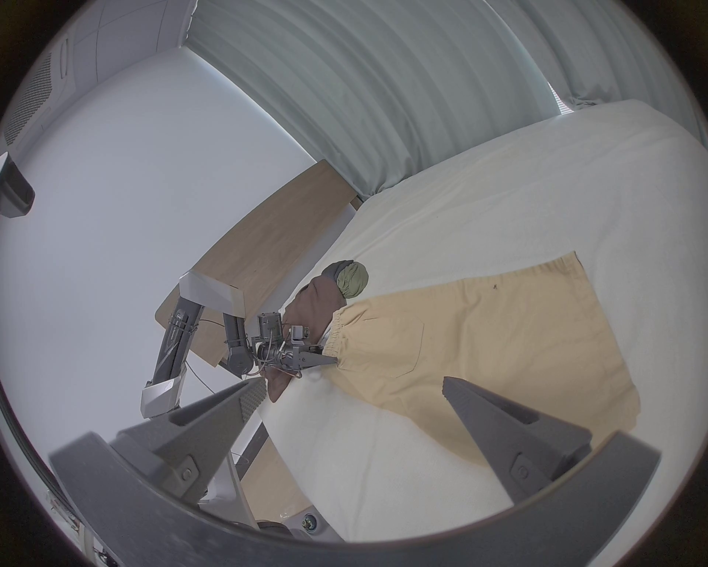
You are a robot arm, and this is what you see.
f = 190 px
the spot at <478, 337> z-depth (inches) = 9
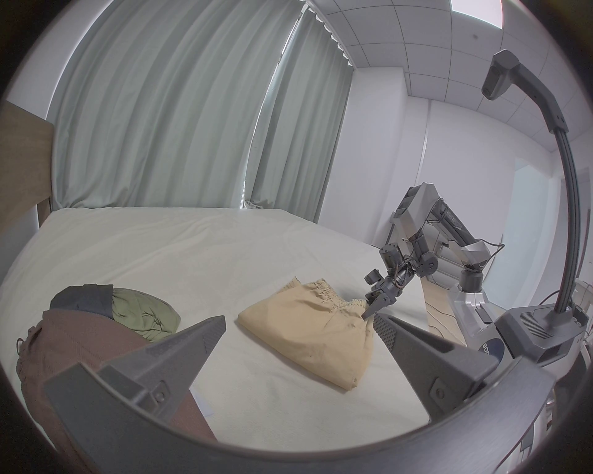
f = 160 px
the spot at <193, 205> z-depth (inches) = 43
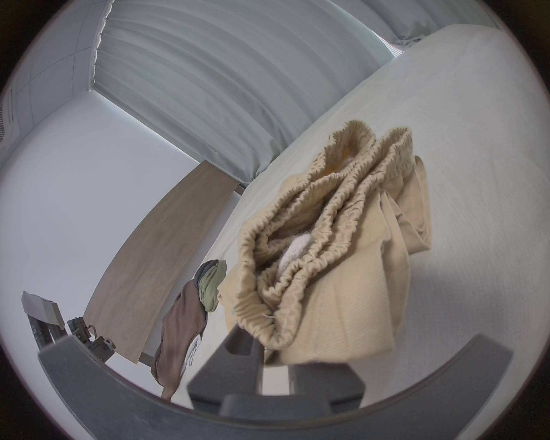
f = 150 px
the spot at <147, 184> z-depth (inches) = 35
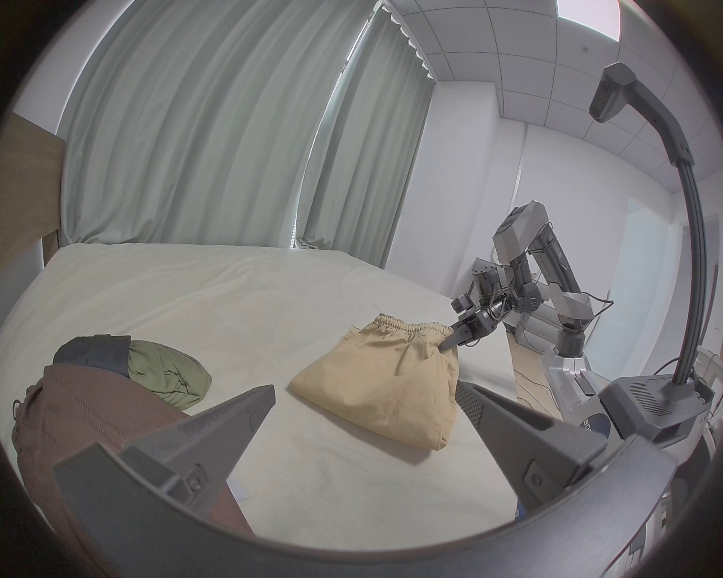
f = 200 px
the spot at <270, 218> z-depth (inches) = 47
